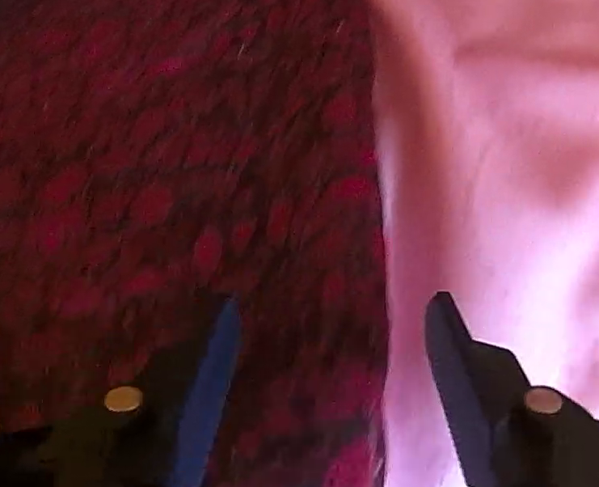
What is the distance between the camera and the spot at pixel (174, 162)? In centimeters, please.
19.7 centimeters
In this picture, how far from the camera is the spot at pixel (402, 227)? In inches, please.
7.0 inches
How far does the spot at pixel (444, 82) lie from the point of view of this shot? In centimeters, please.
19.8 centimeters
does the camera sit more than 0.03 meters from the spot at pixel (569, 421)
Yes
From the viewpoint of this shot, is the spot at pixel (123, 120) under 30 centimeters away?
Yes
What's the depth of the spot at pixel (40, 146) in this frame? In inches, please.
9.1 inches
